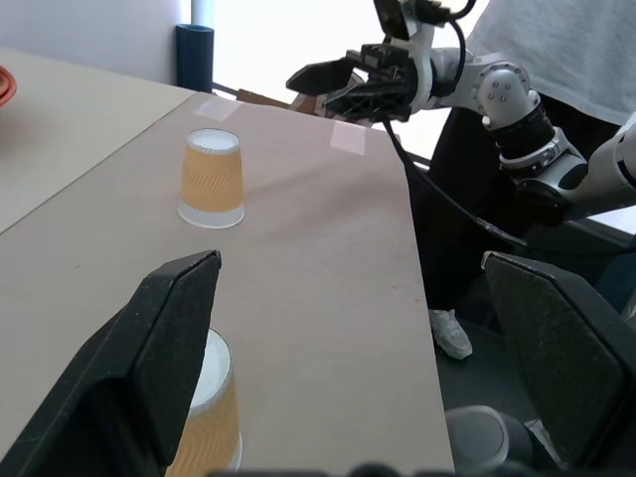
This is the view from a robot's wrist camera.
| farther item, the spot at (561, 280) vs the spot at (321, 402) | the spot at (321, 402) |
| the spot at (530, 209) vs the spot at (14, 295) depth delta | 168 mm |
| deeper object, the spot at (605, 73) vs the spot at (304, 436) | the spot at (605, 73) |
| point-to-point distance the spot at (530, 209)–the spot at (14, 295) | 512 mm |
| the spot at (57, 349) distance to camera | 260 mm |
